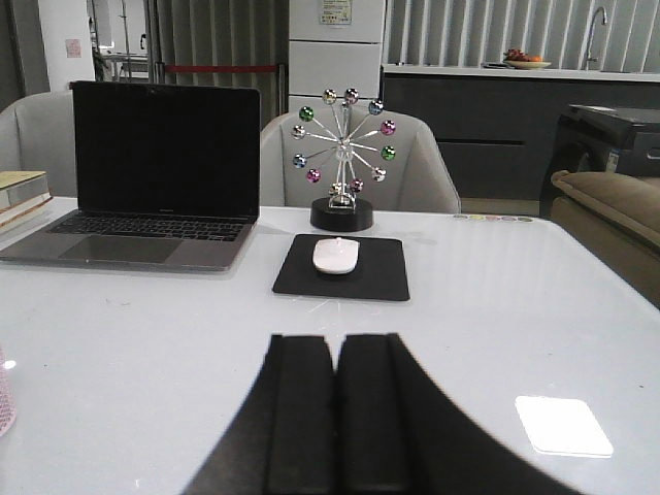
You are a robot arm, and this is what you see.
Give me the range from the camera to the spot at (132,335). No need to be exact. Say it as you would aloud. Five hundred four millimetres
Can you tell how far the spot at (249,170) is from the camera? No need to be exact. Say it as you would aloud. Eight hundred nineteen millimetres
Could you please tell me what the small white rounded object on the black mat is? It is a computer mouse.
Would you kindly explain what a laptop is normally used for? A laptop is normally used for computing tasks such as writing, browsing the internet and running programs.
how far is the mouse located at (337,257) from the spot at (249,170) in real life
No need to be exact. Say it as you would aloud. Two hundred fifty-five millimetres
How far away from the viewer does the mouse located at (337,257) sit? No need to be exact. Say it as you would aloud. Six hundred fifty-one millimetres
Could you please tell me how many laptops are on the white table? There is one laptop on the white table.
